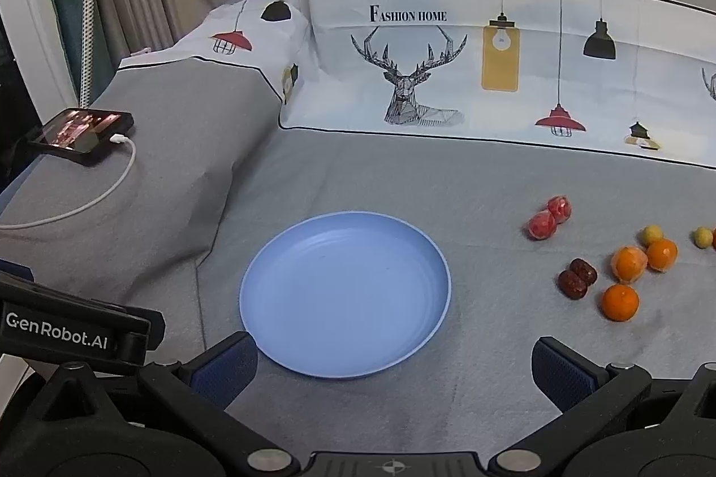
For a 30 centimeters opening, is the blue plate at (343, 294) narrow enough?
Yes
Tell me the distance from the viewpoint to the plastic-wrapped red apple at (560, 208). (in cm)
44.2 centimeters
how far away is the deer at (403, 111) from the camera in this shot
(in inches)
25.3 inches
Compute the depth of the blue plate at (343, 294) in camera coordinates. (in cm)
39.6 centimeters
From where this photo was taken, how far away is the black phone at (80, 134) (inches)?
13.7 inches
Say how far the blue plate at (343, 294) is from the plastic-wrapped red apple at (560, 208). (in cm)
25.0 centimeters
